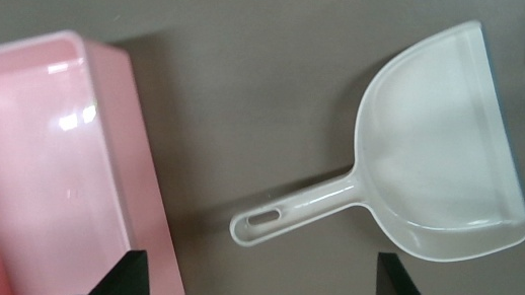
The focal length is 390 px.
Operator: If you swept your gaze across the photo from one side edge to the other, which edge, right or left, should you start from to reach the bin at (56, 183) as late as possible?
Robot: Right.
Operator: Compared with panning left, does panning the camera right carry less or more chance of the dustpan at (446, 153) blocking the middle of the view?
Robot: More.
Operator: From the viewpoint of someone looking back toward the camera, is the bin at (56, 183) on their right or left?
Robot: Right.
